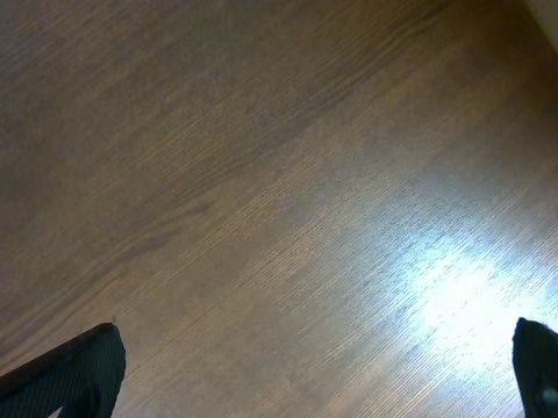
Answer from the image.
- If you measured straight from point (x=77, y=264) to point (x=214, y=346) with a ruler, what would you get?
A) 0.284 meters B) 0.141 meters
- B
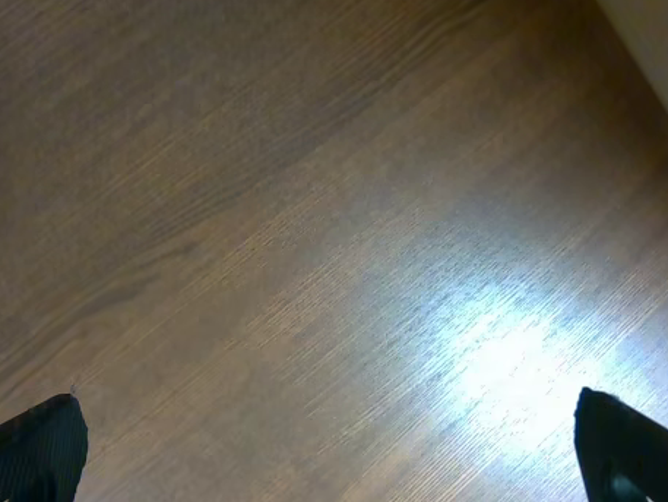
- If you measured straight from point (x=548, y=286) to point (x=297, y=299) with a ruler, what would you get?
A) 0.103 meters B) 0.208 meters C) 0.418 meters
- B
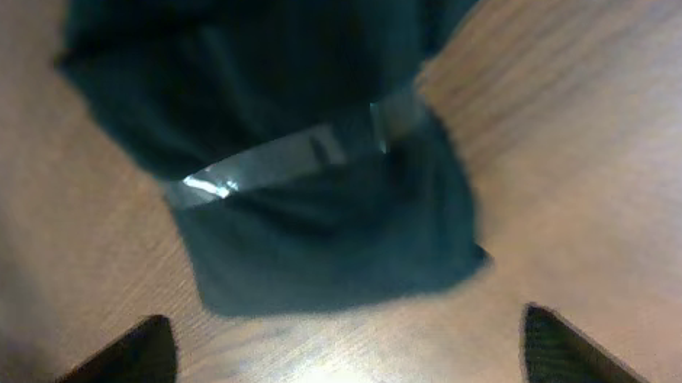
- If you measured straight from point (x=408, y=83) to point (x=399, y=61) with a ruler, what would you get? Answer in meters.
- 0.008 meters
